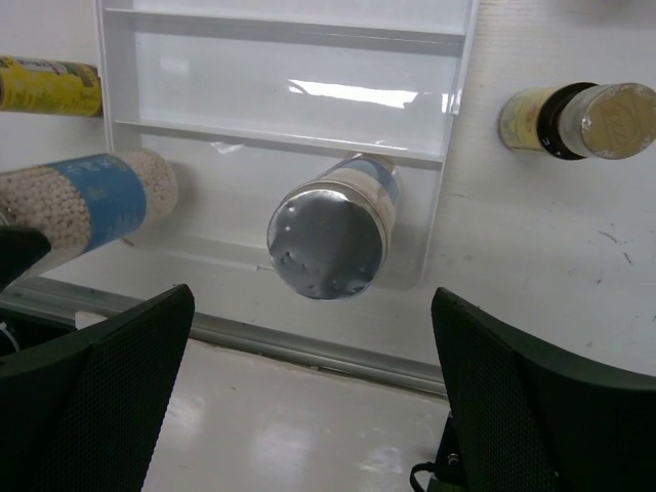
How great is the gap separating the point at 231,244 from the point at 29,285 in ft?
0.90

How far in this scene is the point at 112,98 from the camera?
0.32m

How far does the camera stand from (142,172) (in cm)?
28.9

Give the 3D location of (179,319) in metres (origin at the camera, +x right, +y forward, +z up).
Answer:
(-0.051, 0.137, -0.023)

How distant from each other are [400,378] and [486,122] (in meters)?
0.24

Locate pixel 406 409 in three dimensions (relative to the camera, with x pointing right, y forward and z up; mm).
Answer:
(74, 381, -150)

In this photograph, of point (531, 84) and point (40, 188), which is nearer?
point (40, 188)

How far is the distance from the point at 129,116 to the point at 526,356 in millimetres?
356

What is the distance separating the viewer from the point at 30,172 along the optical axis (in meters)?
0.23

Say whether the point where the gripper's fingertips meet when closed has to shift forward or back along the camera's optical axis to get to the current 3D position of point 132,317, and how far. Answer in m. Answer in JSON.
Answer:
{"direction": "back", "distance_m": 0.041}

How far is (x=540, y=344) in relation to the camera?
0.306 ft

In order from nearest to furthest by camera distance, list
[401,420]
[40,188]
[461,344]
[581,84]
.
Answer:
[461,344] < [581,84] < [40,188] < [401,420]

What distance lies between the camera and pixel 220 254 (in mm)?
345

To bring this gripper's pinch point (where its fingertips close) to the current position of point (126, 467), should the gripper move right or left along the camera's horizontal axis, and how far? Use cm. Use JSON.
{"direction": "left", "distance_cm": 4.5}

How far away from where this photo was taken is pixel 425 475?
39.9cm

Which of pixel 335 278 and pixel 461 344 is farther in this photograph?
pixel 335 278

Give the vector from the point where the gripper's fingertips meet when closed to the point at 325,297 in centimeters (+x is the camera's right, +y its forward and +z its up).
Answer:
(0.5, 4.8, -0.6)

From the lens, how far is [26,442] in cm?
6.8

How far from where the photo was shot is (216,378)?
16.67 inches

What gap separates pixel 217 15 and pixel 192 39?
1.20 inches

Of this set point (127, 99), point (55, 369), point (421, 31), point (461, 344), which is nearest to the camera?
point (55, 369)

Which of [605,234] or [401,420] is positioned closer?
[605,234]

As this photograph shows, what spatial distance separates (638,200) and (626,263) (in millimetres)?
49

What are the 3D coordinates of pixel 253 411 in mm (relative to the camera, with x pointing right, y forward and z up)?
(-79, 426, -170)

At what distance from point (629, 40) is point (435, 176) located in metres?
0.15

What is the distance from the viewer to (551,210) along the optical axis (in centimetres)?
30.3

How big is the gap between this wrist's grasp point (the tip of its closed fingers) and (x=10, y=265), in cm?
15.0
